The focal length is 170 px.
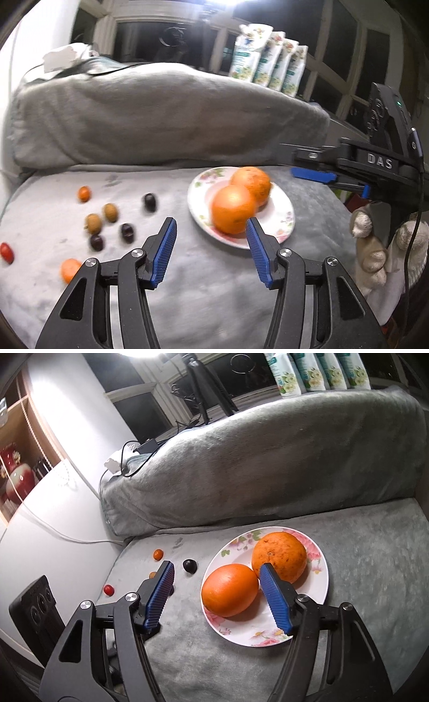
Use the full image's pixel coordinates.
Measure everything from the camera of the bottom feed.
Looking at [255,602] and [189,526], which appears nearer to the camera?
[255,602]

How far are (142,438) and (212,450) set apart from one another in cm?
75.1

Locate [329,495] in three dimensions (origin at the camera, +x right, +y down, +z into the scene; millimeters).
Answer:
(190, -46, 227)

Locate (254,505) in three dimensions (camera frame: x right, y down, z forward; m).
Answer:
(0.069, -0.029, 0.288)

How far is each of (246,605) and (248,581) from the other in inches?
1.18

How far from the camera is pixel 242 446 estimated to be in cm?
21.7

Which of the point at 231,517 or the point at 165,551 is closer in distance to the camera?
the point at 231,517

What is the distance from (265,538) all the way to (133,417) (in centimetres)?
91.1

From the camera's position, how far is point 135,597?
72 mm

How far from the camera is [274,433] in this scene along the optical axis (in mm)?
190

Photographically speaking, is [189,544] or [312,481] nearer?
[312,481]

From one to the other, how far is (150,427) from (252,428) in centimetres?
87.0

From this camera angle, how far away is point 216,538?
1.122ft

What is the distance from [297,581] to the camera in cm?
19.4

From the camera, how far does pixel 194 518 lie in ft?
1.199

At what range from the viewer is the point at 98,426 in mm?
440

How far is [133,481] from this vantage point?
0.333m

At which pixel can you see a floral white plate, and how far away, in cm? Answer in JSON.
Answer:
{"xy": [319, 589], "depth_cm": 15.6}
